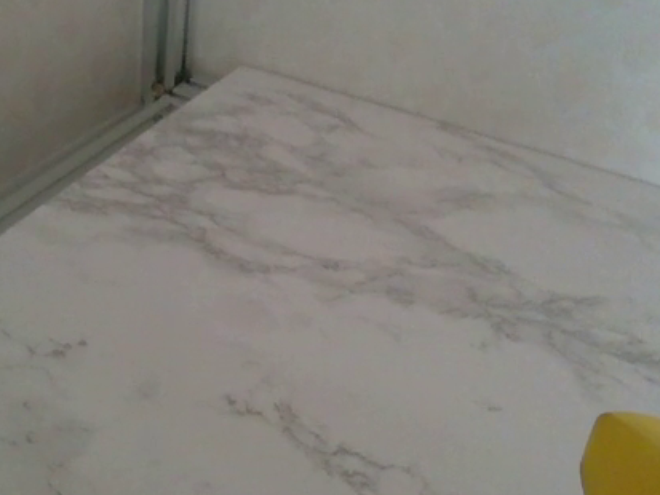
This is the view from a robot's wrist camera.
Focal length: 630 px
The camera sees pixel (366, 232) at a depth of 35.7 cm.
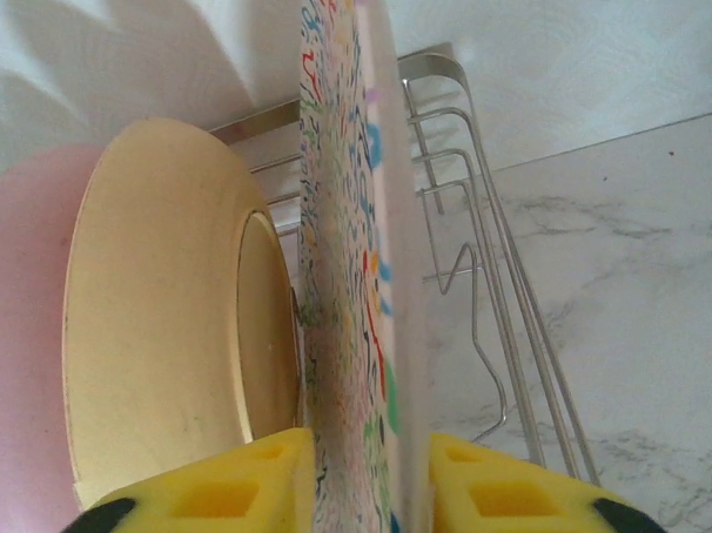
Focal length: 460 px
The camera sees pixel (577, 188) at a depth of 29.5 cm.
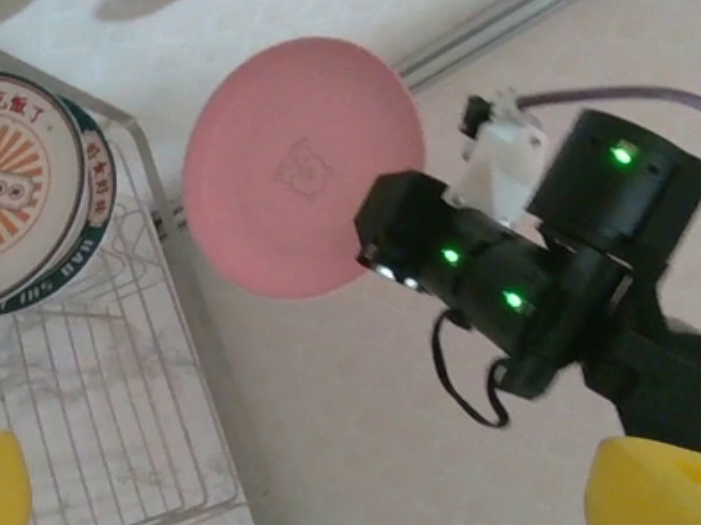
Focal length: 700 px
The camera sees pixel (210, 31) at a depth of 64.0 cm.
